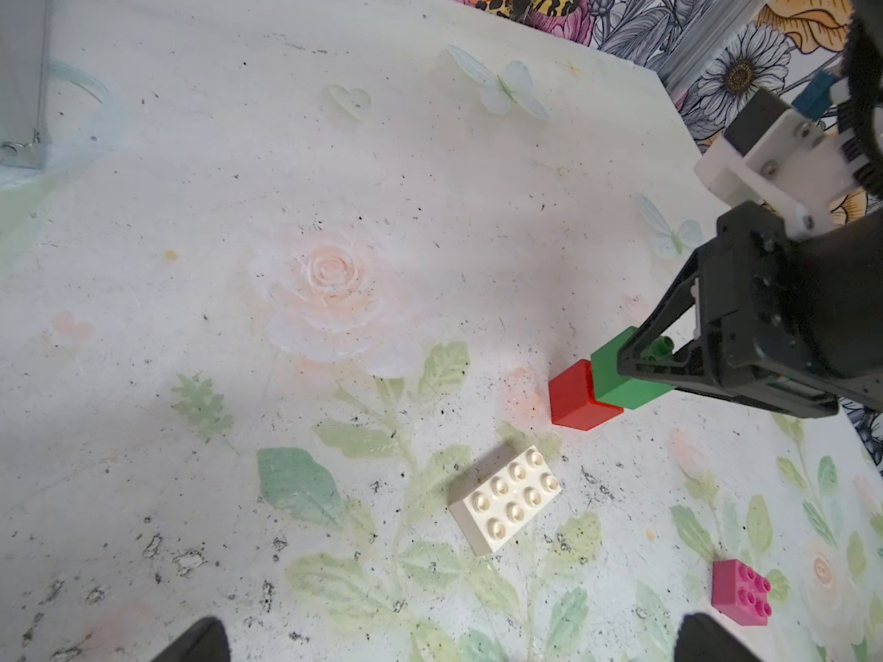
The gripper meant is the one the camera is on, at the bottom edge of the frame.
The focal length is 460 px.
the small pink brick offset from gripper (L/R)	7.8 inches right
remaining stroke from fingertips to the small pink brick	6.5 inches
